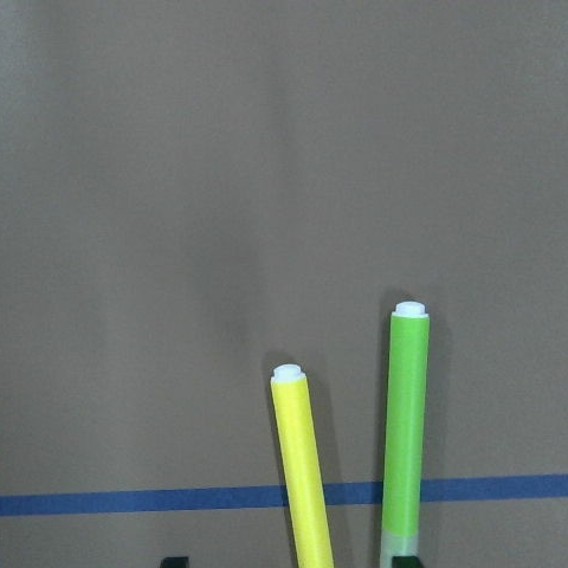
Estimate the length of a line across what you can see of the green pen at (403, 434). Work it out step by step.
Actual size ≈ 1.5 cm
Opposite edges: (386, 434), (422, 436)
Apparent size = √((422 - 386)² + (436 - 434)²) = 36 px
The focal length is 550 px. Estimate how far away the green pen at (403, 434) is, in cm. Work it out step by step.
Depth = focal length · actual size / apparent size = 550 · 1.5 / 36 = 22.9 cm
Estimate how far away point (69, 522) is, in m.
0.266
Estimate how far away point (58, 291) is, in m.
0.263
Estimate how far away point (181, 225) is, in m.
0.254
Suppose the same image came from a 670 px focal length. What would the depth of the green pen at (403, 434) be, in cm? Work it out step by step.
Depth = focal length · actual size / apparent size = 670 · 1.5 / 36 = 27.9 cm
